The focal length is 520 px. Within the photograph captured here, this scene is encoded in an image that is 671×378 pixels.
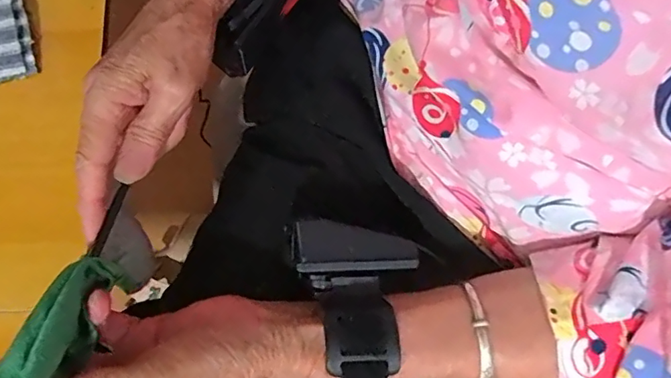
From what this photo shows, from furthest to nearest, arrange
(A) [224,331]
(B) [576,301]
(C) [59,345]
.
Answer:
(B) [576,301] > (A) [224,331] > (C) [59,345]

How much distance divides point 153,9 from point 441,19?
151mm

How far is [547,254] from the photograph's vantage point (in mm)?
299

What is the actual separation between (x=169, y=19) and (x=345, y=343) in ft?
0.606

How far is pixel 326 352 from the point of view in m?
0.247

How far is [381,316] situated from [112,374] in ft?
0.419

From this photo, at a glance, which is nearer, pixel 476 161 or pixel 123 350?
pixel 123 350

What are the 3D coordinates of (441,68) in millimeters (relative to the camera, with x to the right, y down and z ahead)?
(51, -61, 281)

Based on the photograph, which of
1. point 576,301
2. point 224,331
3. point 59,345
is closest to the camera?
point 59,345

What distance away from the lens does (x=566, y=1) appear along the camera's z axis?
0.718 ft

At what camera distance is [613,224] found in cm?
28.2

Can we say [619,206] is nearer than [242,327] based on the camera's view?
No

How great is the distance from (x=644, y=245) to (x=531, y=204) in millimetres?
50

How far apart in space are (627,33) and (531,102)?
5.1 centimetres

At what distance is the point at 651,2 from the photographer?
0.197 metres

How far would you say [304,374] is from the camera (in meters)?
0.244

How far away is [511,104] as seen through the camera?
0.261 meters

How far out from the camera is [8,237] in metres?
0.297

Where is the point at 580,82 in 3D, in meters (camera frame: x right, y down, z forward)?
(0.096, -0.043, 0.232)

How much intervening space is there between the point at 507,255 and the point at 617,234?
5.5 cm

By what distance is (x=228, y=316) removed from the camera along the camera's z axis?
9.85 inches

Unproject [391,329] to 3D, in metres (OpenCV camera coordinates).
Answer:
(0.024, 0.066, 0.254)
